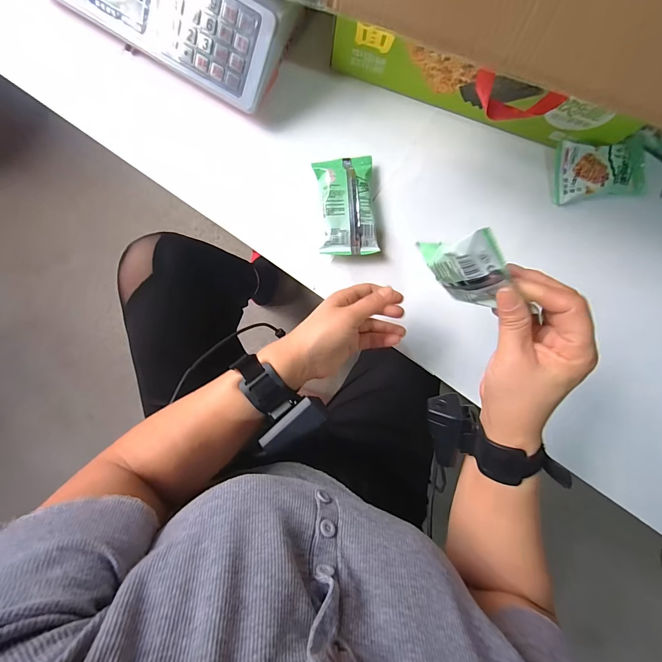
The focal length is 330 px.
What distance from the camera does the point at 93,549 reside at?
180mm

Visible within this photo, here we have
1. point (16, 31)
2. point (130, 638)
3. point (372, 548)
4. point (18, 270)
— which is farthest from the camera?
point (18, 270)

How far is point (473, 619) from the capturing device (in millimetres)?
200

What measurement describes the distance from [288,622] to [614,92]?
0.474 meters

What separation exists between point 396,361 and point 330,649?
393mm

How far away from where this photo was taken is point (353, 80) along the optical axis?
1.540 feet

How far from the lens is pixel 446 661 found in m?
0.170

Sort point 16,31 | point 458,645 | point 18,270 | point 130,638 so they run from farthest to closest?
point 18,270 > point 16,31 > point 458,645 > point 130,638

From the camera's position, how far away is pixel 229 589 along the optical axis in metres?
0.166

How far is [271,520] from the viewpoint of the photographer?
208 millimetres

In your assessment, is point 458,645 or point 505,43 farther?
point 505,43

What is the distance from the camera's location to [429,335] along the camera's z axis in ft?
1.529

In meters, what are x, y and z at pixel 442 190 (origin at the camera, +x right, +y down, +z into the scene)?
(0.160, -0.202, 0.472)

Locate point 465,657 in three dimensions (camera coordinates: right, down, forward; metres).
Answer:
(0.072, 0.173, 0.175)

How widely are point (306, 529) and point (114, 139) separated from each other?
1.723 feet

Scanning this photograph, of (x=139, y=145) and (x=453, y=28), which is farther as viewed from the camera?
(x=139, y=145)

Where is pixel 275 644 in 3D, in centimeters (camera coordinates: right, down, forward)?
(-2.6, 14.3, 15.0)

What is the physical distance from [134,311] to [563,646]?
52.6 centimetres

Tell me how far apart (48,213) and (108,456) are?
87.2 centimetres

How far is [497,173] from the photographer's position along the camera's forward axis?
1.579 ft

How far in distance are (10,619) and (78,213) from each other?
98.4cm

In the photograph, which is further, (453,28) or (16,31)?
(16,31)

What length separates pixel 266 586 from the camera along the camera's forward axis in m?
0.172
